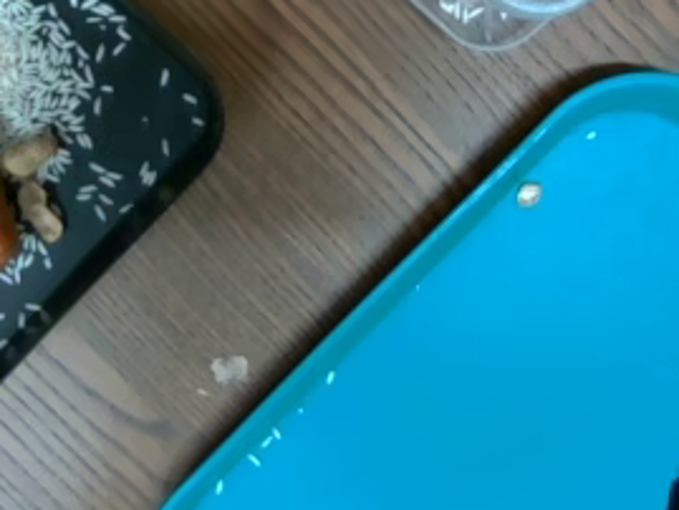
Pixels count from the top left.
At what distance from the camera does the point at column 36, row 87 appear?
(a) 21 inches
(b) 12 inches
(b)
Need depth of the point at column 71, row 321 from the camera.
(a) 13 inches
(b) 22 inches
(a)
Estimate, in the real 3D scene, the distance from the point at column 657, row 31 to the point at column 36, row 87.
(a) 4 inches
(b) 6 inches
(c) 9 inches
(c)
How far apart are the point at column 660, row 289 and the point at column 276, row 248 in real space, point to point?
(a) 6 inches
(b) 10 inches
(a)
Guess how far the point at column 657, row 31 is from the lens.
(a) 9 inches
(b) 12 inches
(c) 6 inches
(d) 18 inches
(b)
